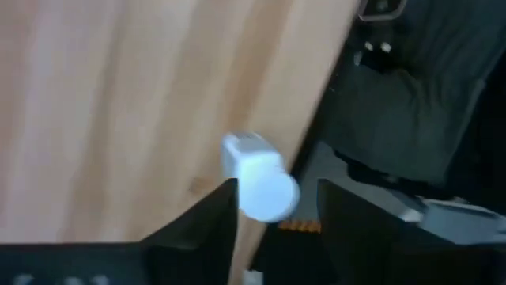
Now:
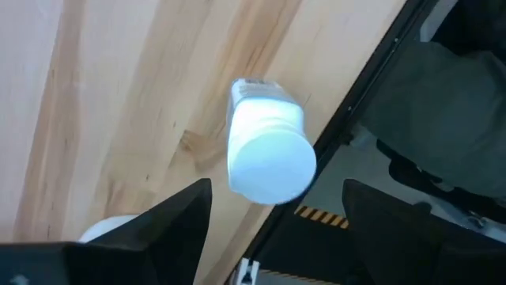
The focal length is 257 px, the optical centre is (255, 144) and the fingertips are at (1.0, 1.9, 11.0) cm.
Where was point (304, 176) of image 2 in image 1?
[286, 199]
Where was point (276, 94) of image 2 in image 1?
[261, 147]
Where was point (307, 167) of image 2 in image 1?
[287, 193]
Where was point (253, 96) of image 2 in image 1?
[247, 151]
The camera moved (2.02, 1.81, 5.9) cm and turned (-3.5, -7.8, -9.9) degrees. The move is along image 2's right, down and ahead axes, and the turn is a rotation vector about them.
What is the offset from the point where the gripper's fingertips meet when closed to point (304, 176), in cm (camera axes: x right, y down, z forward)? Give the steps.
Match in image 1: (286, 199)
Lens distortion: small
With the camera's turn undone = (286, 199) rotated by (3.5, 7.8, 9.9) degrees = (313, 192)
Disparity in y = 192 − 176 = 16 px
Pixels from centre = 192 − 144 = 48 px
Depth = (focal length × move down − pixels from centre × move ahead) ÷ disparity = (257 × 1.81 − 48 × 5.9) ÷ 16 = (465.17 − 283.2) ÷ 16 = 181.97 ÷ 16 = 11.4 cm
Right of the camera = (x − centre x) × depth ÷ focal length = (304 − 255) × 11.4 ÷ 257 = 2.2 cm
Down from the camera = (y − centre y) × depth ÷ focal length = (176 − 144) × 11.4 ÷ 257 = 1.4 cm
From the fingertips = (right, down, depth) − fingertips = (2.2, 1.4, 11.4) − (1.0, 1.9, 11.0) = (1.2, -0.5, 0.4) cm
Between the fingers? maybe
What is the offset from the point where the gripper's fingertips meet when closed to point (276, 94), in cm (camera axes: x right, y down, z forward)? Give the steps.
Match in image 1: (261, 147)
Lens distortion: small
With the camera's turn undone = (261, 147) rotated by (3.5, 7.8, 9.9) degrees = (297, 135)
Disparity in y = 135 − 94 = 41 px
Pixels from centre = 135 − 144 = -9 px
Depth = (focal length × move down − pixels from centre × move ahead) ÷ disparity = (257 × 1.81 − (-9) × 5.9) ÷ 41 = (465.17 − (-53.1)) ÷ 41 = 518.27 ÷ 41 = 12.6 cm
Right of the camera = (x − centre x) × depth ÷ focal length = (276 − 255) × 12.6 ÷ 257 = 1.0 cm
Down from the camera = (y − centre y) × depth ÷ focal length = (94 − 144) × 12.6 ÷ 257 = -2.5 cm
From the fingertips = (right, down, depth) − fingertips = (1.0, -2.5, 12.6) − (1.0, 1.9, 11.0) = (0.0, -4.4, 1.6) cm
Between the fingers? no
